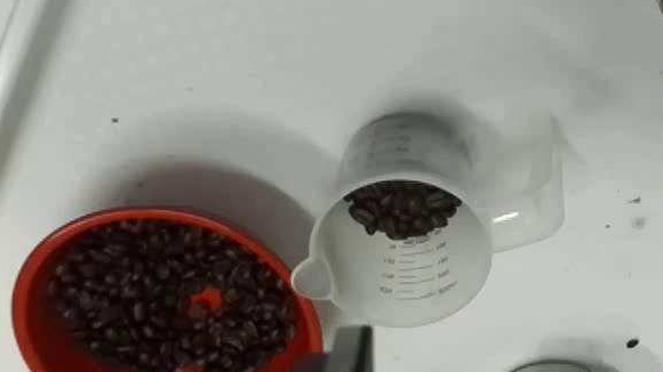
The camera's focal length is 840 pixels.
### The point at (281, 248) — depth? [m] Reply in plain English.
About 0.486 meters.

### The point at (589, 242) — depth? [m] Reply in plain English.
About 0.469 meters.

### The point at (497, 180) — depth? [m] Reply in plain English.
About 0.456 meters.

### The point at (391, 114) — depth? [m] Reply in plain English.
About 0.445 meters.

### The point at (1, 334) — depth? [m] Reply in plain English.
About 0.536 meters.

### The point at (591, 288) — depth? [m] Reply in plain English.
About 0.482 meters.

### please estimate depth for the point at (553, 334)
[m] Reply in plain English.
Roughly 0.498 meters from the viewpoint.

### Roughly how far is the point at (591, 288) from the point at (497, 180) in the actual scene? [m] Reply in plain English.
roughly 0.093 meters

